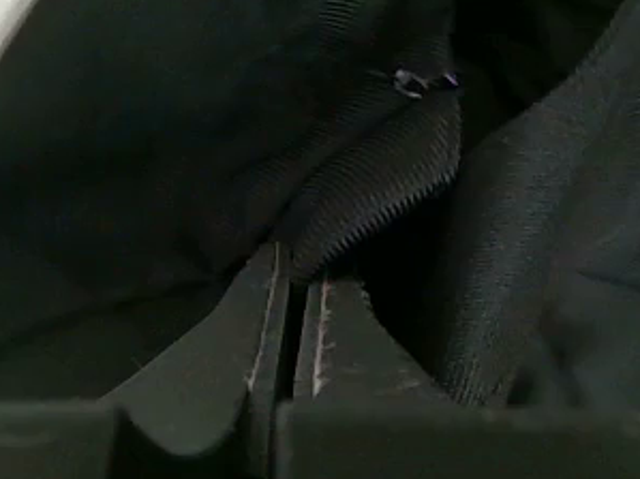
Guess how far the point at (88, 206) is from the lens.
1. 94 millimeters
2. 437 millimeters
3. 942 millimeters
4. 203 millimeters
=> 4. 203 millimeters
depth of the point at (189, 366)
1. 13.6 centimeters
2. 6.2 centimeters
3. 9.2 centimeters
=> 3. 9.2 centimeters
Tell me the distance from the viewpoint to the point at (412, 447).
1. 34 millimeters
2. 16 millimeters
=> 1. 34 millimeters
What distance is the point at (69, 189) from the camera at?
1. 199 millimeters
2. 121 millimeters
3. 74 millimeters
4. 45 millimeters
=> 1. 199 millimeters
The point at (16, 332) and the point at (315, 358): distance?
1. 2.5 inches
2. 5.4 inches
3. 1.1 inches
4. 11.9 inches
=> 2. 5.4 inches
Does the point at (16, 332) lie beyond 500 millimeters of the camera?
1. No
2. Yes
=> 1. No
